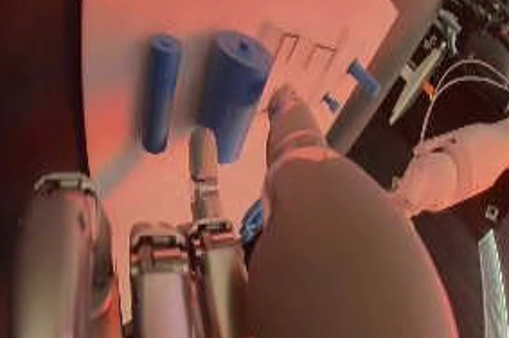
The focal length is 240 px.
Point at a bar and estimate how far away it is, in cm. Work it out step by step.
Location: (160, 90)
Endpoints: (155, 154), (167, 34)
Span in pixels = sqrt((167 - 155)**2 + (154 - 34)**2) = 121 px
Physical span ~ 5.1 cm
Depth = focal length * physical span / span in pixels = 240 * 5.1 / 121 = 10.1 cm
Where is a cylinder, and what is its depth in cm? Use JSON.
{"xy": [231, 87], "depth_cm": 12.0}
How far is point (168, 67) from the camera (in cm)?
9.4
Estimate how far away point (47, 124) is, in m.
0.082
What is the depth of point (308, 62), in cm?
17.4
